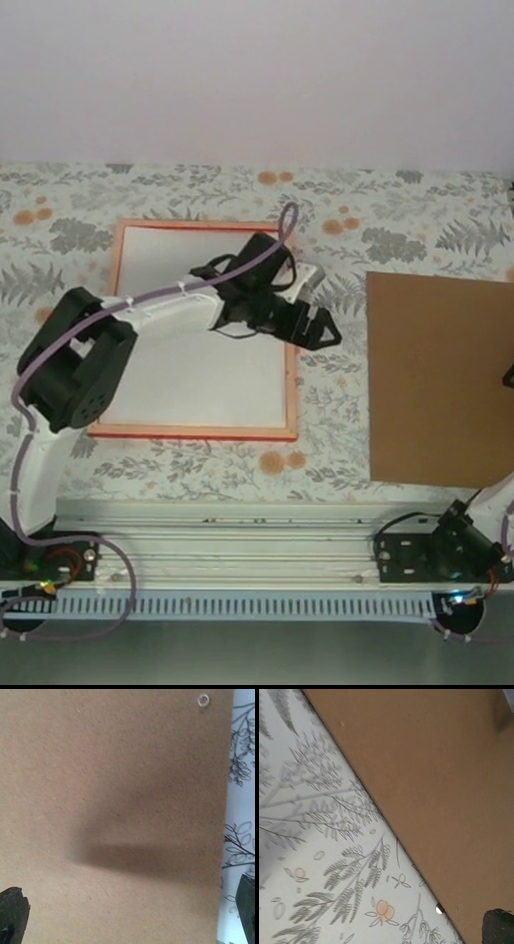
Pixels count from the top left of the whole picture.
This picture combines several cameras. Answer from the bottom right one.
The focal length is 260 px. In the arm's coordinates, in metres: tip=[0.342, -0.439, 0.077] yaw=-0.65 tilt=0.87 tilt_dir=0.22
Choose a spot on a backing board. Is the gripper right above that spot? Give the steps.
Backing board: pixel (453, 778)
Going straight down, the gripper lands at: (292, 909)
Offset right in the picture ≈ 0.162 m
Offset up in the picture ≈ 0.114 m
Picture right, in the arm's axes = (cos(yaw), sin(yaw)) = (cos(-0.65), sin(-0.65)) = (0.796, -0.605)
Picture up, in the arm's axes = (-sin(yaw), cos(yaw)) = (0.605, 0.796)
Move = offset right · picture right + offset up · picture up = 0.162 · (0.796, -0.605) + 0.114 · (0.605, 0.796) = (0.198, -0.007) m
Goal = tip + move = (0.342, -0.439) + (0.198, -0.007) = (0.540, -0.446) m
Length of the move = √(0.198² + (-0.007)²) = 0.198 m
Lined up (within 0.02 m)? 0.198 ≥ 0.02, so no
